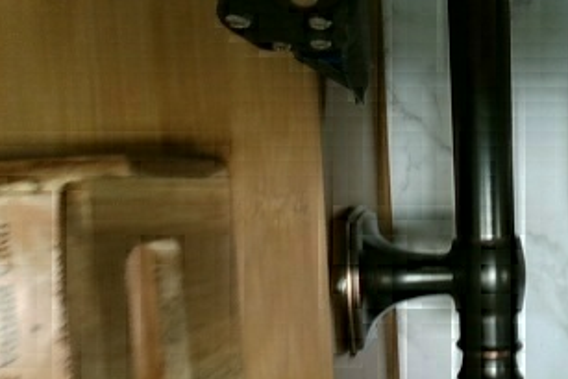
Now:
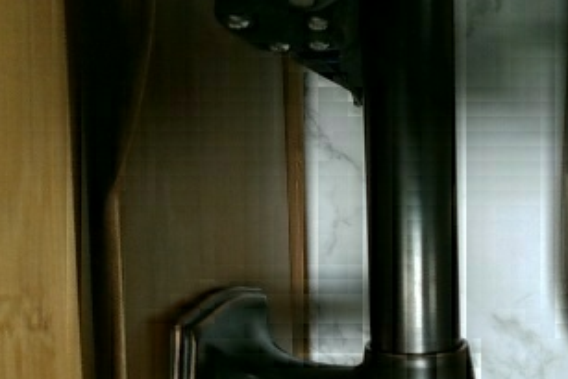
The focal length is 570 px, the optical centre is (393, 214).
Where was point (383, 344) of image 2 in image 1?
[471, 233]
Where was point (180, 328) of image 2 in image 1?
[349, 223]
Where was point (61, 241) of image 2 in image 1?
[314, 161]
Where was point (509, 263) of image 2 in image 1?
[540, 193]
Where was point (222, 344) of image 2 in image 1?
[366, 238]
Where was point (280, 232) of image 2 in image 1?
[376, 172]
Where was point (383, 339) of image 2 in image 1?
[471, 230]
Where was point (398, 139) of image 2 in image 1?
[479, 101]
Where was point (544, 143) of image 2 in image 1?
[566, 99]
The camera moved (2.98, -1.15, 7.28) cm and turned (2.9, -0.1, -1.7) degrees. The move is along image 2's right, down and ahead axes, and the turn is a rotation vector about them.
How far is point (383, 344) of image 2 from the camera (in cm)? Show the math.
In image 1: (471, 233)
Lens distortion: small
With the camera's turn undone = (471, 233) rotated by (-2.9, 0.1, 1.7) degrees = (471, 264)
Shift in x = 471 - 383 = 88 px
Pixels from centre = 471 - 393 = 78 px
Depth = (focal length · move right - pixels from centre · move ahead) / shift = (570 · 2.98 - 78 · 7.28) / 88 = (1698.6 - 567.84) / 88 = 1130.76 / 88 = 12.8 cm
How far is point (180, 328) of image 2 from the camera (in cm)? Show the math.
In image 1: (349, 223)
Lens distortion: small
With the camera's turn undone = (349, 223) rotated by (-2.9, 0.1, 1.7) degrees = (349, 251)
Shift in x = 349 - 180 = 169 px
Pixels from centre = 349 - 393 = -44 px
Depth = (focal length · move right - pixels from centre · move ahead) / shift = (570 · 2.98 - (-44) · 7.28) / 169 = (1698.6 - (-320.32)) / 169 = 2018.92 / 169 = 11.9 cm
